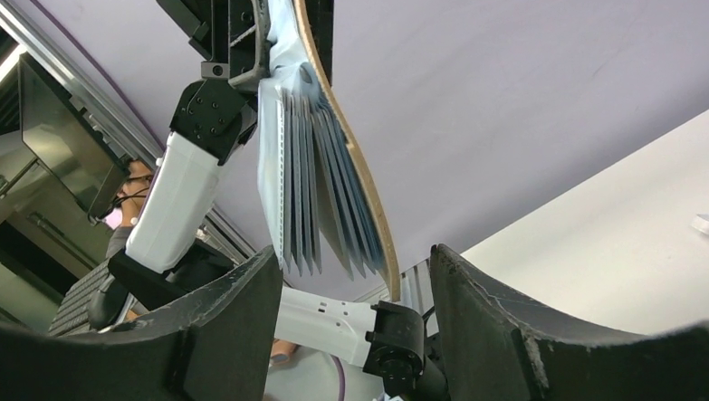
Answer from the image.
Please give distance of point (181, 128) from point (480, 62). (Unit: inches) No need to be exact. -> 19 inches.
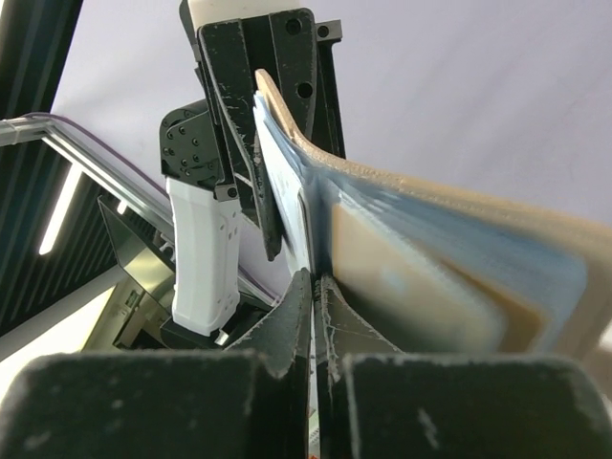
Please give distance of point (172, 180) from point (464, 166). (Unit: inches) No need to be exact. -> 17 inches.
